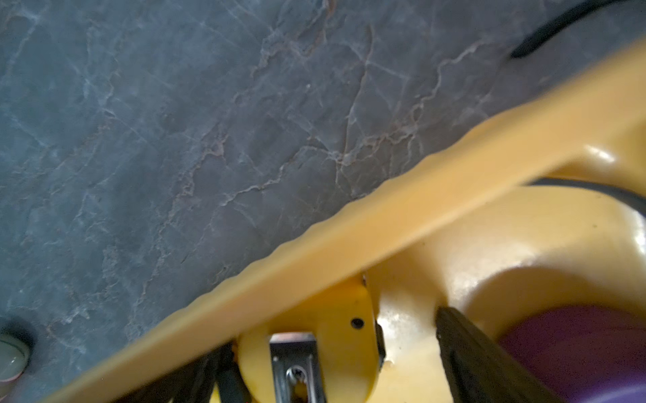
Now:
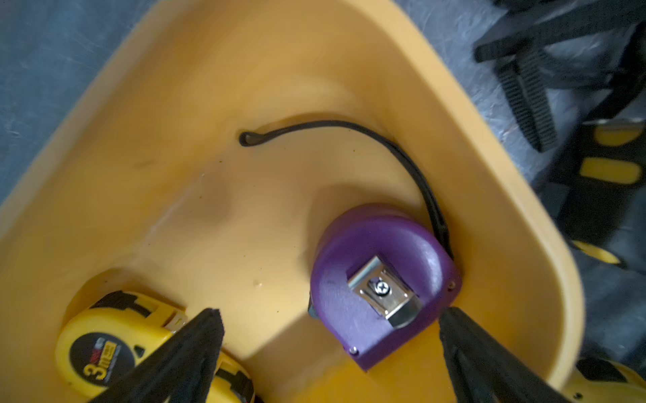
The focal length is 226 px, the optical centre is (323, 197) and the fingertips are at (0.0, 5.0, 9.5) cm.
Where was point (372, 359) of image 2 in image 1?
out of view
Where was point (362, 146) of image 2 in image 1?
[606, 223]
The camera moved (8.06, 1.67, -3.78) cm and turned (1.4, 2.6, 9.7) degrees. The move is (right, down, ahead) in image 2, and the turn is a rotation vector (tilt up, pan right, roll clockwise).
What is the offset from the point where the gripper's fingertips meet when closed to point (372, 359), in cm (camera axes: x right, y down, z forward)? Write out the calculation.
Same point in image 1: out of view, so can't triangulate
Estimated depth ≈ 11.4 cm
Right of the camera ≈ 2.5 cm
Down from the camera ≈ 7.7 cm
From the fingertips = (right, down, depth) − fingertips = (2.5, 7.7, 11.4) − (0.0, 5.0, 9.5) = (2.5, 2.7, 1.9) cm
Would closing now pinch that exact spot? no
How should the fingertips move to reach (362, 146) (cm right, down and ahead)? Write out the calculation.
Same point in image 1: (606, 223)
Lens distortion: small
With the camera's turn undone = (606, 223) rotated by (-1.4, -2.6, -9.7) degrees = (582, 182)
Parallax in x = 582 − 362 = 220 px
Pixels from centre = 582 − 323 = 259 px
Depth = (focal length × move right − pixels from centre × move ahead) ÷ parallax = (226 × 8.06 − 259 × (-3.78)) ÷ 220 = (1821.56 − (-979.02)) ÷ 220 = 2800.58 ÷ 220 = 12.7 cm
Right of the camera ≈ 2.2 cm
Down from the camera ≈ -2.7 cm
From the fingertips = (right, down, depth) − fingertips = (2.2, -2.7, 12.7) − (0.0, 5.0, 9.5) = (2.2, -7.7, 3.2) cm
Would closing now pinch that exact spot? no
